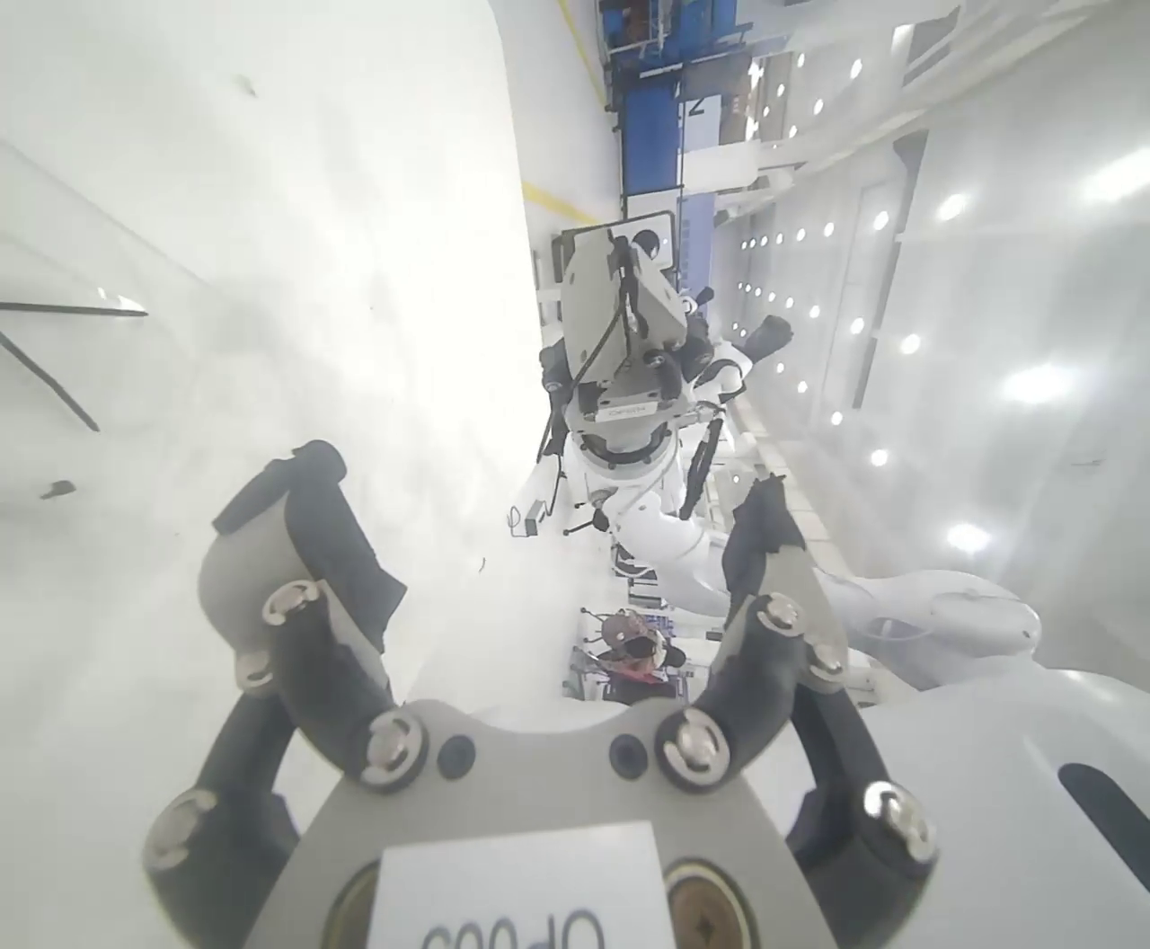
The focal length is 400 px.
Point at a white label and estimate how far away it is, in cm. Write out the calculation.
Position in the image: (588, 888)
Edge pixels: (378, 885), (663, 885)
Span in the image = 663 - 378 = 285 px
True span ≈ 3.2 cm
Depth = focal length · true span / span in the image = 400 · 3.2 / 285 = 4.5 cm
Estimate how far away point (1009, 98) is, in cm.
363.9
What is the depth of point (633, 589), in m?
5.026
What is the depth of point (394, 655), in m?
0.329
